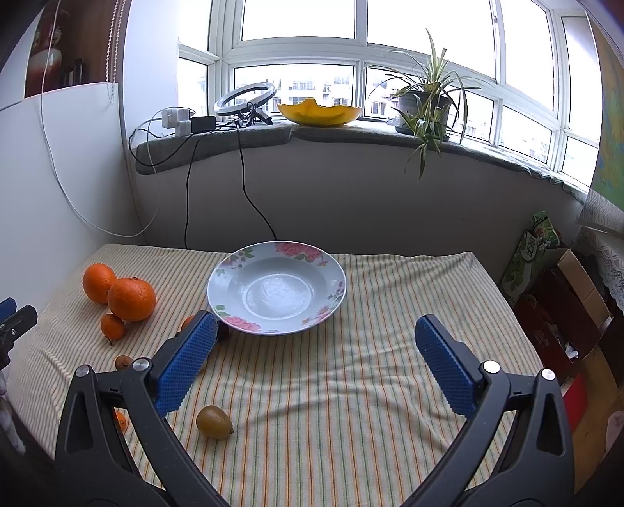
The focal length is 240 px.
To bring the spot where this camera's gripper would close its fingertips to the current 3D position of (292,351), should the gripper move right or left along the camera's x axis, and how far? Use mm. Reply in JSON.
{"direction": "left", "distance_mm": 25}

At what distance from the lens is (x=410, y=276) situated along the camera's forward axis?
13.57 inches

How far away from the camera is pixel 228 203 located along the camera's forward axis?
0.534 meters

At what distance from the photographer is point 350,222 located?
1.832 feet

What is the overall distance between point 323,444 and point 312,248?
263 millimetres

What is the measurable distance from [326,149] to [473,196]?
1.282 feet

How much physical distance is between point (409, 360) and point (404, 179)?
39.6 cm

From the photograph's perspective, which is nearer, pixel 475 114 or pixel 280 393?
pixel 280 393

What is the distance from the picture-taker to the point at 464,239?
0.575 m

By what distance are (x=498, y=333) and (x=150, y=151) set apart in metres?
0.772

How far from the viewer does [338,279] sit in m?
0.304

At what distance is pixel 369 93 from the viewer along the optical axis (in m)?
1.034

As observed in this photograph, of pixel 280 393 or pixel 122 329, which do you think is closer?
pixel 280 393

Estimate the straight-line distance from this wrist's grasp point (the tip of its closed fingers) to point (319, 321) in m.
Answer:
0.120

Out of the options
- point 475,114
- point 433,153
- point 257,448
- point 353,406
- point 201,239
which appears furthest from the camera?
point 475,114

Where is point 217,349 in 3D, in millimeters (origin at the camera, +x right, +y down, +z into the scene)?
(-110, 117, 239)

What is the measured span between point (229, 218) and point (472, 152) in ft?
2.012

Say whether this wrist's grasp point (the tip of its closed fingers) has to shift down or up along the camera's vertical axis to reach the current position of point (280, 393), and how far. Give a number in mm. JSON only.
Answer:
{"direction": "down", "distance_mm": 104}

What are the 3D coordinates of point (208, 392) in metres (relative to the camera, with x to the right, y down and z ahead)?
(-0.106, 0.145, 0.190)

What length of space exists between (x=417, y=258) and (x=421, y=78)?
47.1 centimetres

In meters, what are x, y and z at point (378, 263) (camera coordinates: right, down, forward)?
(0.102, 0.027, 0.370)

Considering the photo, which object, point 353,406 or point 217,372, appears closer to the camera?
point 353,406

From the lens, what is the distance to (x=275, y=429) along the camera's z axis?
0.541 feet

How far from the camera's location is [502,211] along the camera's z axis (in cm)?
52.1

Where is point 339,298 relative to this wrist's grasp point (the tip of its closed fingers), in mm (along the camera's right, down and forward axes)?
(28, 24, 145)

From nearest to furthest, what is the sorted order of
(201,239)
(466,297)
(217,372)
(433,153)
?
(217,372) < (466,297) < (433,153) < (201,239)

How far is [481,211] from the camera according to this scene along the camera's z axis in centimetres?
52.7
